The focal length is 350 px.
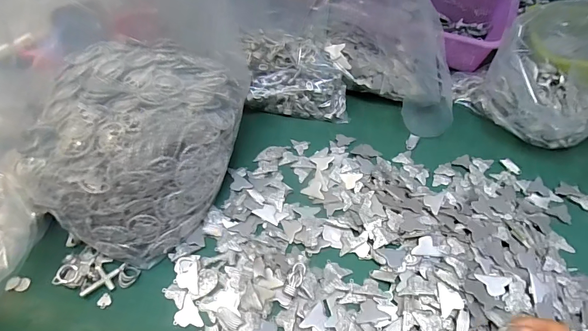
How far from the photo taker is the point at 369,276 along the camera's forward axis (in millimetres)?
403

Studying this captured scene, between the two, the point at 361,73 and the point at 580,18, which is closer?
the point at 580,18

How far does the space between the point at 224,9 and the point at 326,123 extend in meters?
0.254

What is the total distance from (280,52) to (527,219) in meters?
0.423

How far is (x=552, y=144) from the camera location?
526 millimetres

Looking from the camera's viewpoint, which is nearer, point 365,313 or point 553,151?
point 365,313

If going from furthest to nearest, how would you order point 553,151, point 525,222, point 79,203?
point 553,151 → point 525,222 → point 79,203

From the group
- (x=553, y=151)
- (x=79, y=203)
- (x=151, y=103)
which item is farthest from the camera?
(x=553, y=151)

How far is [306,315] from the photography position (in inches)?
14.54

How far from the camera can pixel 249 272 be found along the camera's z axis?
395 millimetres

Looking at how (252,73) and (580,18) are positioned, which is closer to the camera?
(580,18)

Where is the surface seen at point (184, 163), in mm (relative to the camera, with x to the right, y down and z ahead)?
(-116, -2, 374)

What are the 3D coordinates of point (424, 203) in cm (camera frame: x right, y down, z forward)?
(16.8, 4.9, 45.7)

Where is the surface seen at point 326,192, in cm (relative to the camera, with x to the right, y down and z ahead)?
(4.3, 3.6, 47.7)

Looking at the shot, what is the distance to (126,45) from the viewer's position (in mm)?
466

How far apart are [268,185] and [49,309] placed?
28.4 centimetres

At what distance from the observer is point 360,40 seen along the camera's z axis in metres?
0.614

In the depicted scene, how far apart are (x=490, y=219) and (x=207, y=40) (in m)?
0.500

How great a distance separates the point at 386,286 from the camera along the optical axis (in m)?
0.394

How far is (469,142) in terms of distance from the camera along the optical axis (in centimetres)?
54.3

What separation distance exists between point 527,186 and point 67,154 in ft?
1.825

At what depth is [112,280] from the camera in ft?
1.324

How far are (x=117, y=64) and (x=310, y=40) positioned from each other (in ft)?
0.971
